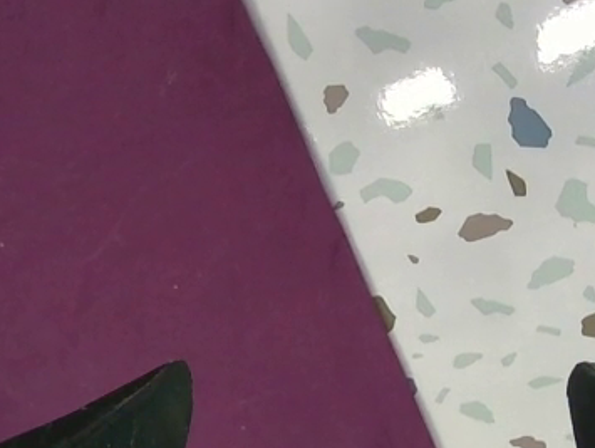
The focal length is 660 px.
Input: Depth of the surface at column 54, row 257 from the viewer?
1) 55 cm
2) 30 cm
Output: 2)
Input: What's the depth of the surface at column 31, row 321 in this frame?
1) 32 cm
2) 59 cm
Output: 1)
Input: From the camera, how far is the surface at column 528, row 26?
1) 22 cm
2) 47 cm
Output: 1)
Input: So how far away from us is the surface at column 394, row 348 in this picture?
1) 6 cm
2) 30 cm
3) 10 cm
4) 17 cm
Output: 2)
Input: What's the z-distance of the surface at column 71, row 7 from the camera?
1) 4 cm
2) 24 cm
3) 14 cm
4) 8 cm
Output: 2)
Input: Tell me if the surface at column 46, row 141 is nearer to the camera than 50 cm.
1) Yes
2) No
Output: 1)
